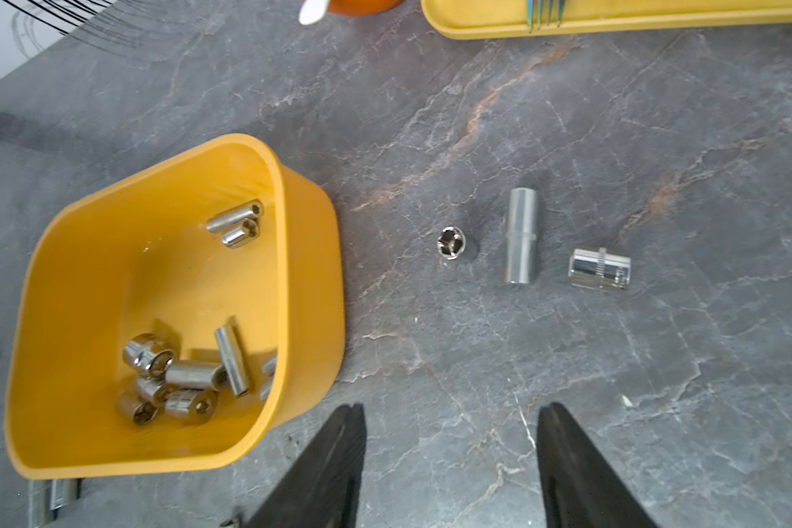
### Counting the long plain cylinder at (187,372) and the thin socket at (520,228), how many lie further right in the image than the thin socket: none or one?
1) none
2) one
1

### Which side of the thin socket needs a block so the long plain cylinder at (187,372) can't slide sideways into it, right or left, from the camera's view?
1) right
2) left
2

